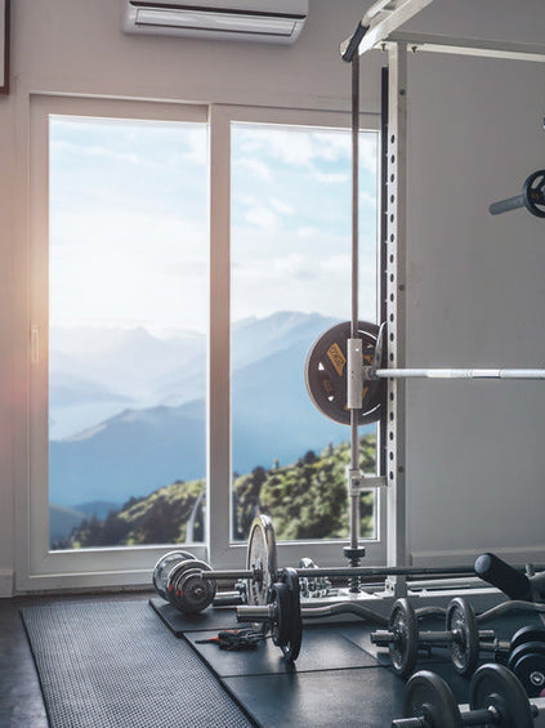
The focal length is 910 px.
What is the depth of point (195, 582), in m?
2.67
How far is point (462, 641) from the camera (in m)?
2.05
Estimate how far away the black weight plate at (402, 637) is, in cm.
208.4
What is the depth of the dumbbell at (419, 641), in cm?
207.4
